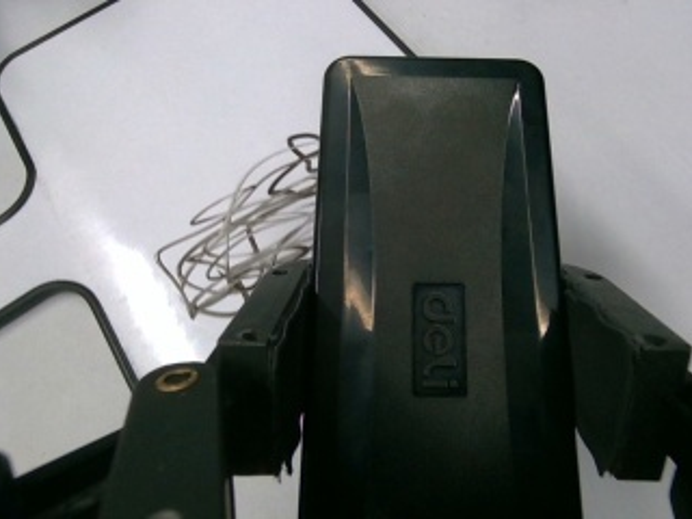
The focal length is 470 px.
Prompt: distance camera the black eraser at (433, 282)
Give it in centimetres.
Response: 7.6 centimetres

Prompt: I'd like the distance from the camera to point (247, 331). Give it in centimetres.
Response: 6.7 centimetres

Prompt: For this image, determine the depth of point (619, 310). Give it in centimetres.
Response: 6.8 centimetres

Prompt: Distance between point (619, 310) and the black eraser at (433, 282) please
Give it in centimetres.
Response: 2.8 centimetres

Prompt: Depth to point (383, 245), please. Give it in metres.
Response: 0.078 metres

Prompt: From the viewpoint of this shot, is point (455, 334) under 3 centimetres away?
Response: No

